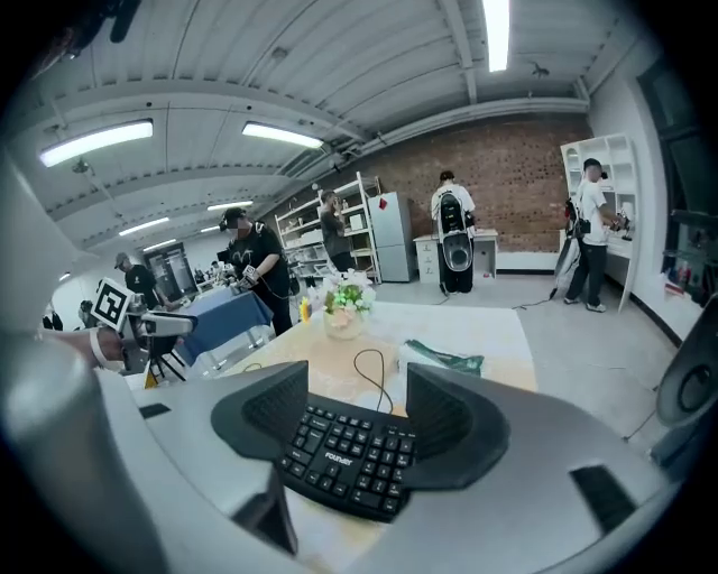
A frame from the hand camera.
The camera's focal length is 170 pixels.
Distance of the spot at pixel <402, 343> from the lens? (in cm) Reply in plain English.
The depth of the spot at pixel <402, 343> is 40.3 cm.
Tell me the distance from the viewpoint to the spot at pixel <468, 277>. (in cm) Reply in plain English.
The spot at pixel <468, 277> sits 198.5 cm from the camera.
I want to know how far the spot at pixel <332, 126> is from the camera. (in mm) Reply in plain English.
The camera sees the spot at pixel <332, 126> at a depth of 1961 mm.
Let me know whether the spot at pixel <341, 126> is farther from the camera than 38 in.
Yes.
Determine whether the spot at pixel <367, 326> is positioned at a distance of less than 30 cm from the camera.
No.
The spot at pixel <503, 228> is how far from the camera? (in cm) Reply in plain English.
The spot at pixel <503, 228> appears at a camera distance of 212.4 cm.
